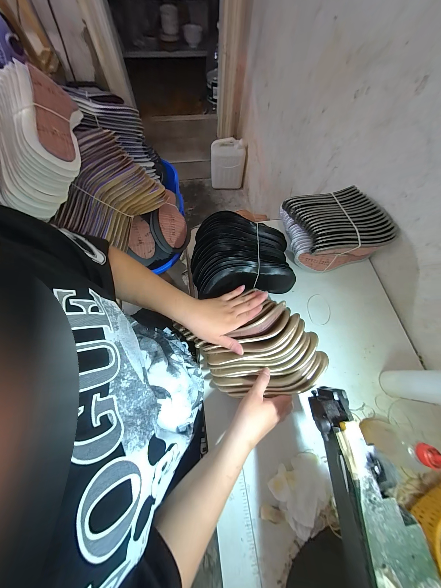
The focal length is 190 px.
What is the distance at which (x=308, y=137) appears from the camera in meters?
0.726

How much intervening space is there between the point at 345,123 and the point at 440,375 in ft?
2.260

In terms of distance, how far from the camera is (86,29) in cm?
102.8

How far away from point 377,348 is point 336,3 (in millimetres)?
979

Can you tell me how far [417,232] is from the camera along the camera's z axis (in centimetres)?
42.5

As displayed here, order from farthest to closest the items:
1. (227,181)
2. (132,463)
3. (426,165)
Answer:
(227,181), (426,165), (132,463)

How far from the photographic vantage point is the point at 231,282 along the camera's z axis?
473 millimetres

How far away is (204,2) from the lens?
1.466 m

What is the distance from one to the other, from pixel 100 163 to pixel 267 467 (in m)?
0.706

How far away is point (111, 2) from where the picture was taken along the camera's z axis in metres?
1.492

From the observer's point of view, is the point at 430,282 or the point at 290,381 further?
the point at 430,282

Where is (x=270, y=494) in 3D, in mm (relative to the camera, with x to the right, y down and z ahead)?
(91, 370, 349)

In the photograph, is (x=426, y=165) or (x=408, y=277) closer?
(x=426, y=165)

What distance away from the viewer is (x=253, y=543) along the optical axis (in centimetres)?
33.2

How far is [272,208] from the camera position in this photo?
1215mm

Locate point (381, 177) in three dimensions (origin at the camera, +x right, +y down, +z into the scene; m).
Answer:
(0.408, -0.295, 0.480)

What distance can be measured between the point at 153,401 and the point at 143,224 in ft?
1.455

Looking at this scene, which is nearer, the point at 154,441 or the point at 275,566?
the point at 154,441

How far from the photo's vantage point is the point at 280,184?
103.9 cm

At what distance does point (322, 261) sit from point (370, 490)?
16.71 inches

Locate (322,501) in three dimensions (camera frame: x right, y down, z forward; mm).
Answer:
(182, 369, 337)

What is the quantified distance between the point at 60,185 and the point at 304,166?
819 millimetres

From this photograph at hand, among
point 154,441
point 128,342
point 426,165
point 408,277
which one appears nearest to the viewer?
point 154,441
